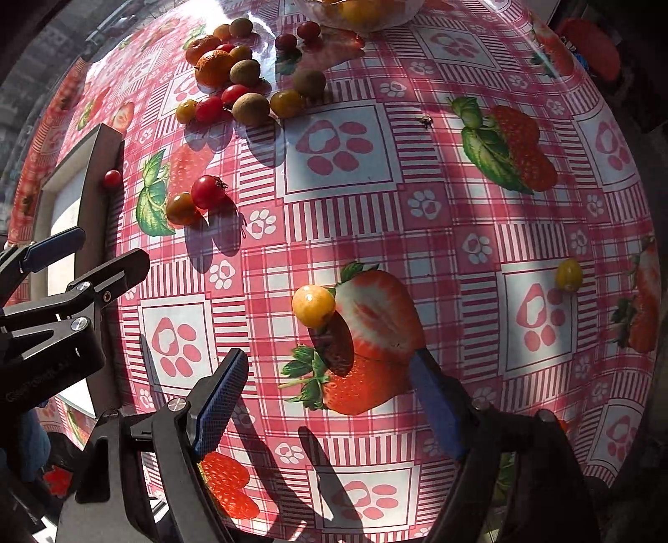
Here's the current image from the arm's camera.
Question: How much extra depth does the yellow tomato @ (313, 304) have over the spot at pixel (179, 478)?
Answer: 0.082 m

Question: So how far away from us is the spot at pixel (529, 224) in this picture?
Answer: 0.123 m

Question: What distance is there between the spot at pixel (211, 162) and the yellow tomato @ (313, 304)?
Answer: 0.126 m

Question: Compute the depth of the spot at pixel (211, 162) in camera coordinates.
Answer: 0.153 m

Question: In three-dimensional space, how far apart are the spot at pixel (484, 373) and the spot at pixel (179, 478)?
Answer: 0.154 m

